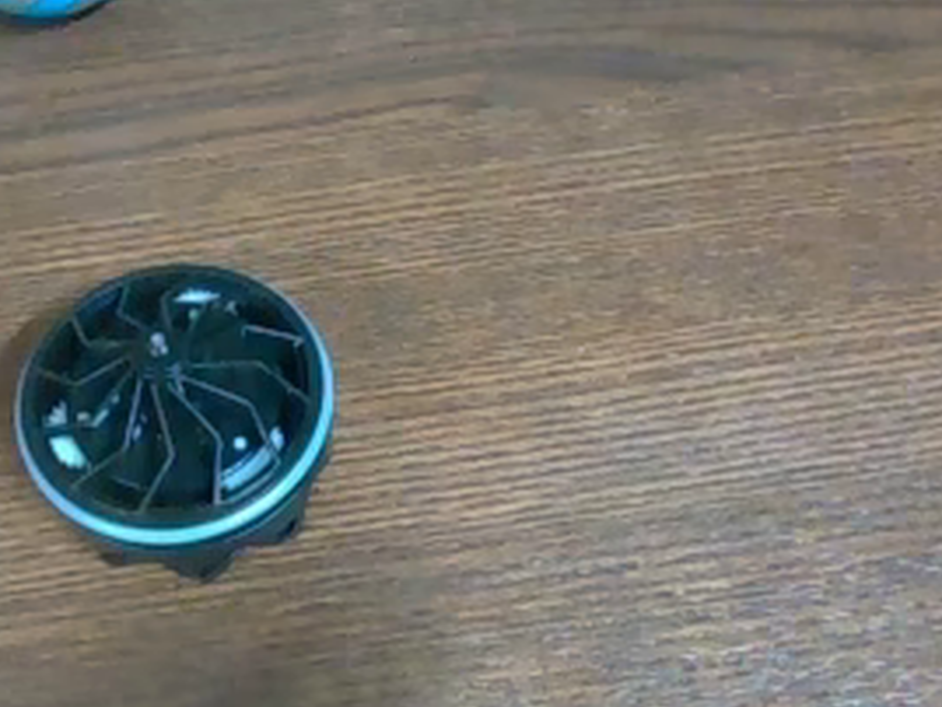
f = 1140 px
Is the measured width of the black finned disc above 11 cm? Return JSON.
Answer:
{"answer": false}
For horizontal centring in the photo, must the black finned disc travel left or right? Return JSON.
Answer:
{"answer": "right"}
